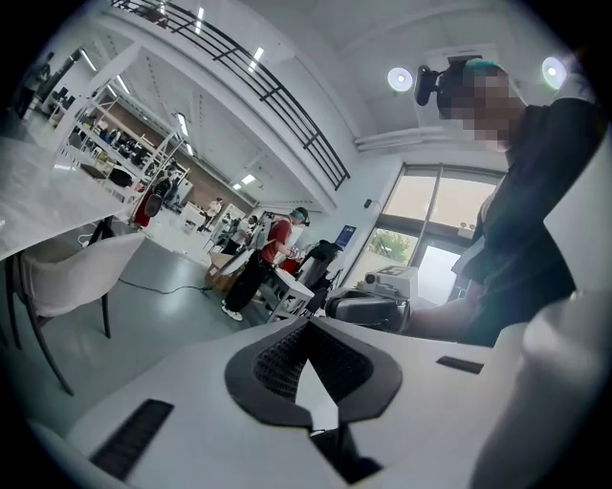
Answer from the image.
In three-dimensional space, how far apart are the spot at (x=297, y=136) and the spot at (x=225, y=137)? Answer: 2.07 m.
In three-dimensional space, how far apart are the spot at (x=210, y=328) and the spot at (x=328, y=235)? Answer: 2.56 m.
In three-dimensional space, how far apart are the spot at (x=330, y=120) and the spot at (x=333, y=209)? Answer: 2.33 m.
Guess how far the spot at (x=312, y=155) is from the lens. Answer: 2.86 m.
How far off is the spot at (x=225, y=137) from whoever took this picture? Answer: 2.95 m.
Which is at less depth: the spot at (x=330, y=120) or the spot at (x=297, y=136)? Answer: The spot at (x=297, y=136).
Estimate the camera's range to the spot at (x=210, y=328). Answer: 1.13 m.
